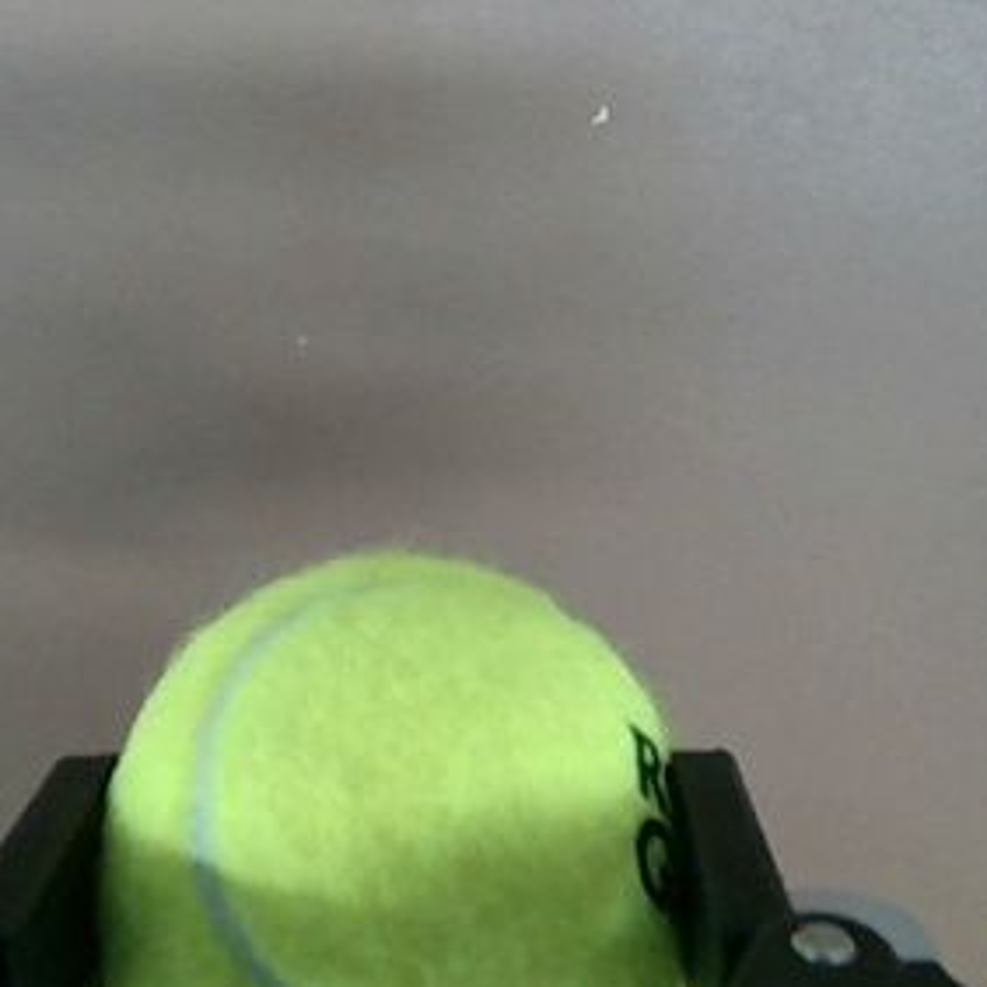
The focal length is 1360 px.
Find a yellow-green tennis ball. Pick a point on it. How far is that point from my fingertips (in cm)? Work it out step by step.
Where the fingertips would meet: at (395, 807), depth ≈ 16.4 cm
Yellow-green tennis ball: at (386, 834), depth ≈ 12.8 cm
Ahead = object depth − fingertip depth = 12.8 − 16.4 = -3.6 cm
Right of the fingertips ≈ 0.2 cm
Down from the fingertips ≈ -1.0 cm
Total distance = √(ahead² + right² + down²) = √((-3.6)² + 0.2² + (-1.0)²) = 3.7 cm
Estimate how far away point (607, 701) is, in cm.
14.6
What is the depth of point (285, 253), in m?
0.39
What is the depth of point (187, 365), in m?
0.40
